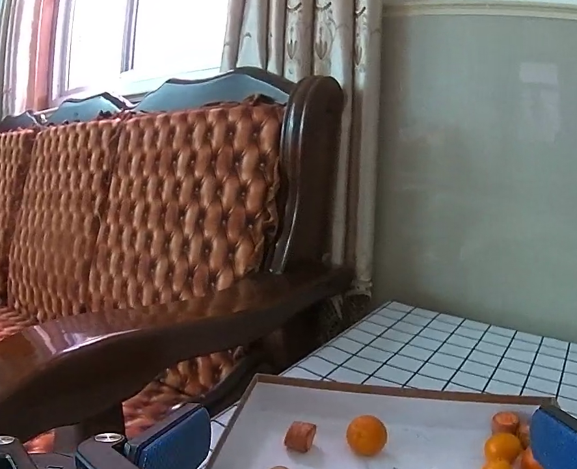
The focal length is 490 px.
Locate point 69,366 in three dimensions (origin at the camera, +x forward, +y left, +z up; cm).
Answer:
(40.4, 20.5, -11.3)

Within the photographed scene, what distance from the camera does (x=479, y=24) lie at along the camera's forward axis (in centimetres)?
74.7

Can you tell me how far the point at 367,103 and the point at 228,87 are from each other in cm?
27.9

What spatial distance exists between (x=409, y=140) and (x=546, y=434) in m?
0.788

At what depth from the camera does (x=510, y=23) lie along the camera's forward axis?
0.714 m

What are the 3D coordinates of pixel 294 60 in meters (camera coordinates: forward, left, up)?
(0.874, -0.002, 0.326)

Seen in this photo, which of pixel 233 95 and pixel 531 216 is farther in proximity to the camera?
pixel 233 95

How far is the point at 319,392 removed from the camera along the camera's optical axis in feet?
1.621

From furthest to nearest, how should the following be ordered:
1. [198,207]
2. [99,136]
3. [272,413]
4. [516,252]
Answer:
[99,136] > [198,207] > [516,252] > [272,413]

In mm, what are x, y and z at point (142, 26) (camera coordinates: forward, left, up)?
(1390, 476, 654)

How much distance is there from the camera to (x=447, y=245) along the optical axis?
0.835 m

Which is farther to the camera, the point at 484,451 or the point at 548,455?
the point at 484,451

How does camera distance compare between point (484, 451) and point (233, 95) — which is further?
point (233, 95)

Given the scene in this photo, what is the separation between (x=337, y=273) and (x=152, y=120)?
519 millimetres

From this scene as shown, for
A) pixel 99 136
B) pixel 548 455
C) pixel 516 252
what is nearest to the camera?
pixel 548 455

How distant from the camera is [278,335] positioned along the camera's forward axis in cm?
76.3

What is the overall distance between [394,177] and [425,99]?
0.510 feet

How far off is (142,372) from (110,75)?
130.2 centimetres

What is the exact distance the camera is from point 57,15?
1700 mm

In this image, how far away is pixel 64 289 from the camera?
43.28 inches

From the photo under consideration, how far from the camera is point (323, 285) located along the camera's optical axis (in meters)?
0.795

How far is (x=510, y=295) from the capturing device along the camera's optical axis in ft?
2.537

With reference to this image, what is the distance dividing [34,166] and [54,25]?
2.615 ft
